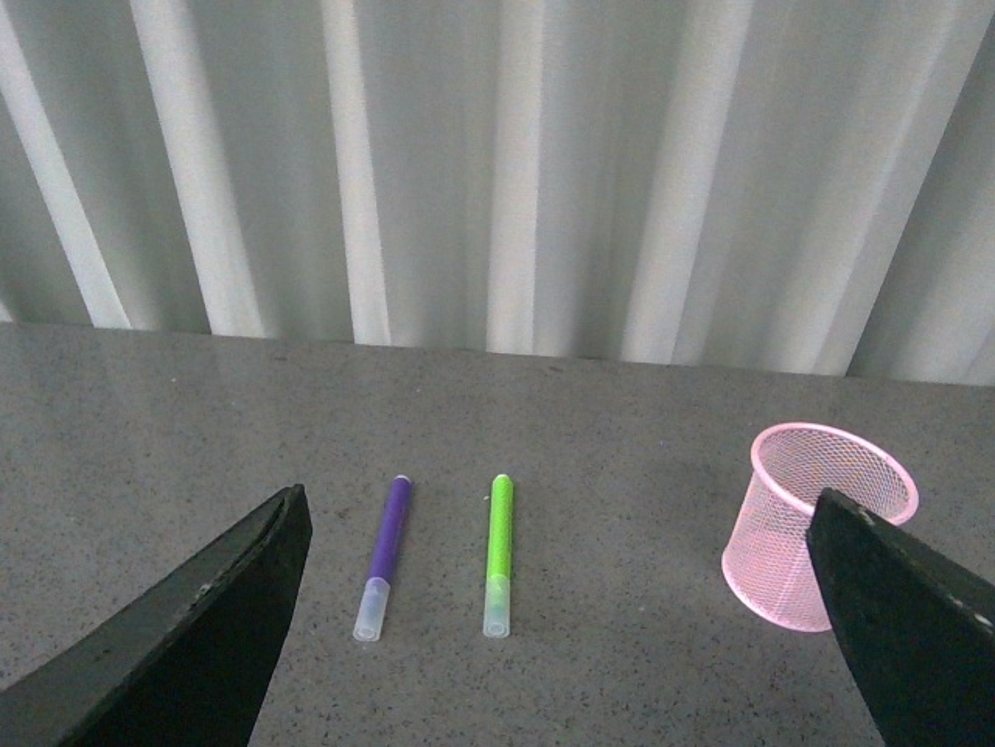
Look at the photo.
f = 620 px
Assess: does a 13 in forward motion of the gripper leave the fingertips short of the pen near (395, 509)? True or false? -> False.
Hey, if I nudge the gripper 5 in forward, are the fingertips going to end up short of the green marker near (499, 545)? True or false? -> True.
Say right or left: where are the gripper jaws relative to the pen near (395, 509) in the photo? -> right
